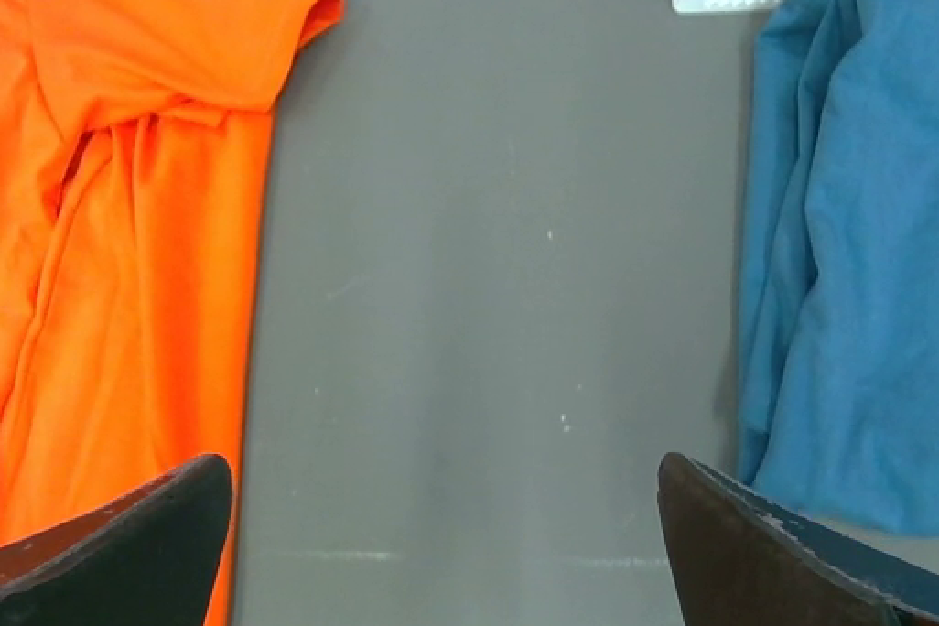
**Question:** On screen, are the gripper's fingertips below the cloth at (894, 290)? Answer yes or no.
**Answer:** Yes

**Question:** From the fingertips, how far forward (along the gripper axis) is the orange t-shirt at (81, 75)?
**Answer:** 22.7 centimetres

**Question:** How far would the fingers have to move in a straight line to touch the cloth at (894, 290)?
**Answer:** 23.0 centimetres

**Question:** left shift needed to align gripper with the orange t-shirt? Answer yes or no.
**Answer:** Yes

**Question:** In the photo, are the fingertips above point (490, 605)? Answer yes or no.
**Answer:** Yes

